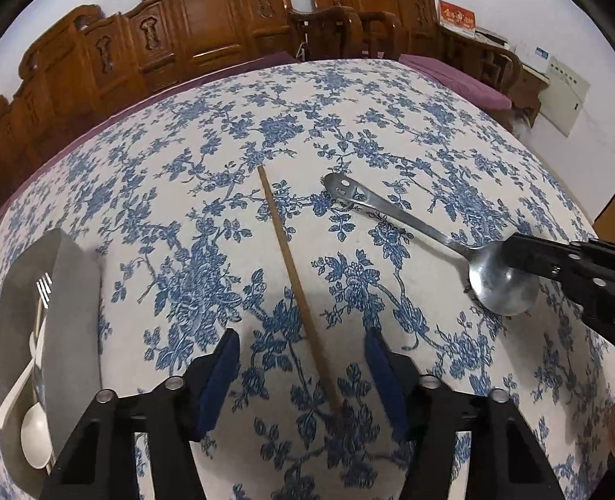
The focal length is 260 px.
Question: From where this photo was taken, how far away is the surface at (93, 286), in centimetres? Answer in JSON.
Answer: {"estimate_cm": 14.7}

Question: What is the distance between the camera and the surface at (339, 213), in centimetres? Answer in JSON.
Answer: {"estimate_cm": 18.4}

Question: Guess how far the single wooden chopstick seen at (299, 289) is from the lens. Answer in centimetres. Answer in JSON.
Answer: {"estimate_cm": 15.2}

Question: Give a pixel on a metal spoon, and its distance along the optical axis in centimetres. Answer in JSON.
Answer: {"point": [501, 283], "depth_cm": 12.3}

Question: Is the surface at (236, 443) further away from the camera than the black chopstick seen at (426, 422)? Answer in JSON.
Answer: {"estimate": null}

